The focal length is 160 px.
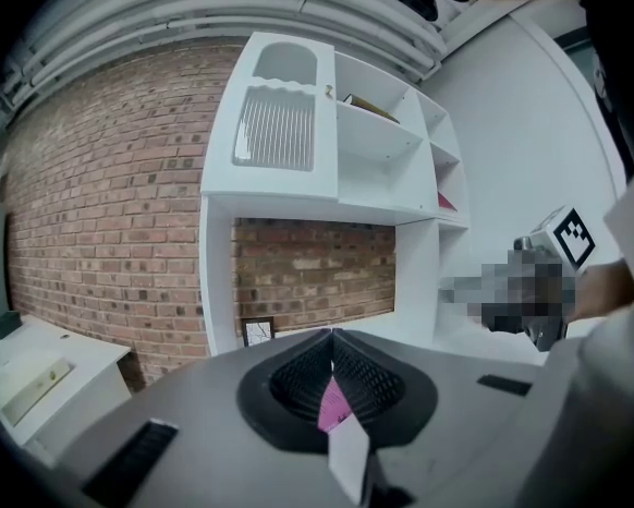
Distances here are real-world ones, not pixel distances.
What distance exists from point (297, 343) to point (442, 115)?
1.15 metres

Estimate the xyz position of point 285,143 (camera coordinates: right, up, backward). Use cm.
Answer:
(-7.5, 25.6, -33.7)

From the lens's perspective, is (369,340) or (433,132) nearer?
(369,340)

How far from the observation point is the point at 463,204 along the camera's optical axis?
0.58m

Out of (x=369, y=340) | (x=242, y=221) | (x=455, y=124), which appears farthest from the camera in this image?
(x=455, y=124)

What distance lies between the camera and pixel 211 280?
329 mm

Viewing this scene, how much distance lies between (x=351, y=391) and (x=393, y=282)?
32.93 inches

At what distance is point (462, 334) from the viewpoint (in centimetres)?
57.2

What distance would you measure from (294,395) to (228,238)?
0.51 m

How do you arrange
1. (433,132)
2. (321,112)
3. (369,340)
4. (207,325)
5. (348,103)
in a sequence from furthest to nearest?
(433,132), (348,103), (321,112), (207,325), (369,340)

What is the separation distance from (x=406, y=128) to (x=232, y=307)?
2.864ft

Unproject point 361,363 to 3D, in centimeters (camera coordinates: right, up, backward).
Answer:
(2.1, -5.5, -7.2)

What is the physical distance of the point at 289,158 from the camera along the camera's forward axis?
1.115ft

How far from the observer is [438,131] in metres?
0.63

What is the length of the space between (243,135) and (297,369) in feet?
1.41

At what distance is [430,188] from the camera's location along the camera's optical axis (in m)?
0.50

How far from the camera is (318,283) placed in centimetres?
69.2

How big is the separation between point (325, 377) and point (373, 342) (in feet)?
0.14

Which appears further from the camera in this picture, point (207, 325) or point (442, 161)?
point (442, 161)

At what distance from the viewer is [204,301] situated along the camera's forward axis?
0.30 metres

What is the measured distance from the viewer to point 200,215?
0.979 ft

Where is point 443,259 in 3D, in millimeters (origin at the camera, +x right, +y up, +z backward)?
(640, -33, -698)

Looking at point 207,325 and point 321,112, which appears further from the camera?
point 321,112
